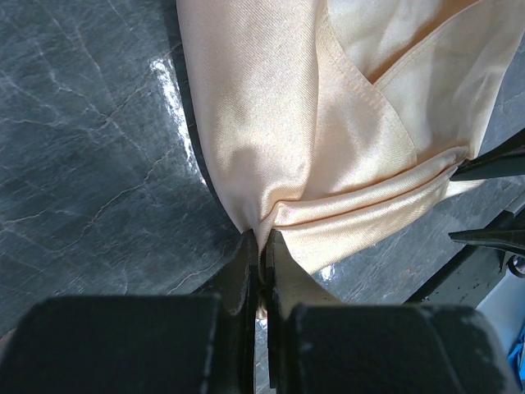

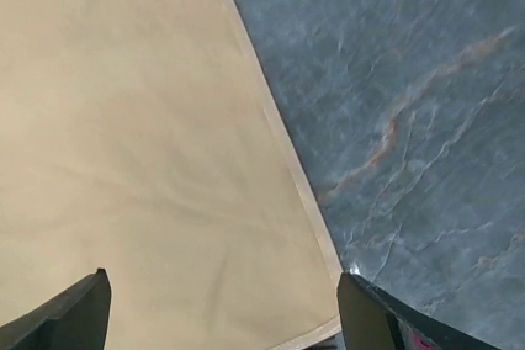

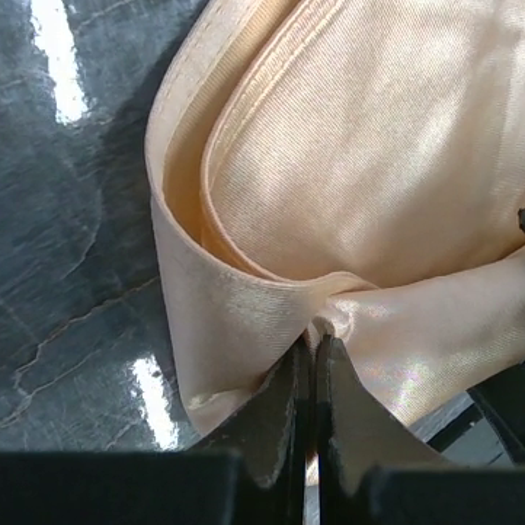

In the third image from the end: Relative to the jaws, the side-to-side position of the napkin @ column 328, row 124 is 0.032m right.
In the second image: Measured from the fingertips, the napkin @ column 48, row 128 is 0.240m away.
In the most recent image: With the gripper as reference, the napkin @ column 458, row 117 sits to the right.
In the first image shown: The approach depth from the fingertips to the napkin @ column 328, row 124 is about 0.049m.
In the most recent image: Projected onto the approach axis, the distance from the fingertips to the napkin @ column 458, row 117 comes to 0.056m.
